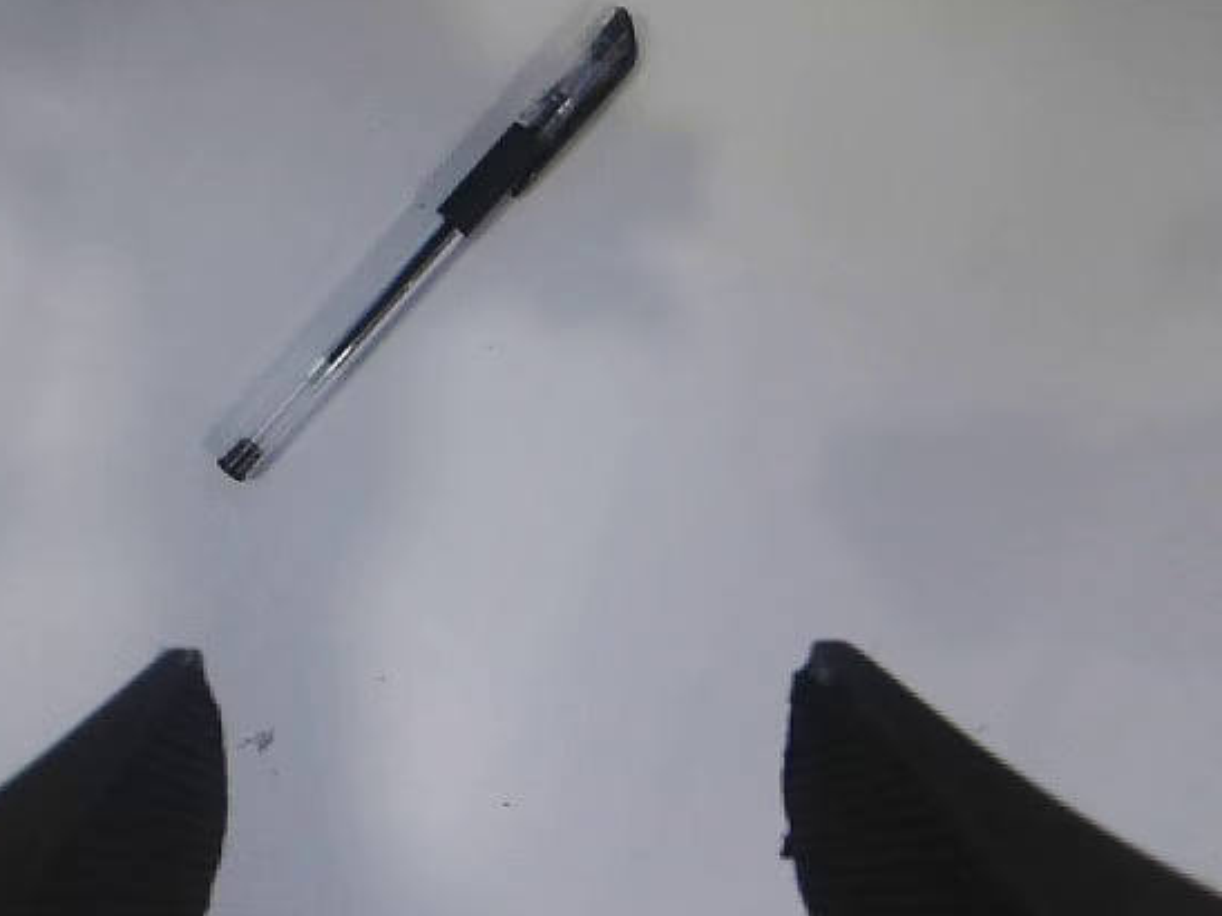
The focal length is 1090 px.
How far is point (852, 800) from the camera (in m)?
0.10
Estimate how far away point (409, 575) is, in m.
0.28
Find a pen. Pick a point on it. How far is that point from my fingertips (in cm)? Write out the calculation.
Where the fingertips would meet: at (501, 677), depth ~ 12.1 cm
Pen: at (564, 108), depth ~ 27.0 cm
Ahead = object depth - fingertip depth = 27.0 - 12.1 = 14.9 cm
Right of the fingertips ~ 1.4 cm
Down from the fingertips ~ -10.9 cm
Distance = sqrt(ahead**2 + right**2 + down**2) = sqrt(14.9**2 + 1.4**2 + (-10.9)**2) = 18.5 cm
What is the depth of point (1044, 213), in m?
0.29
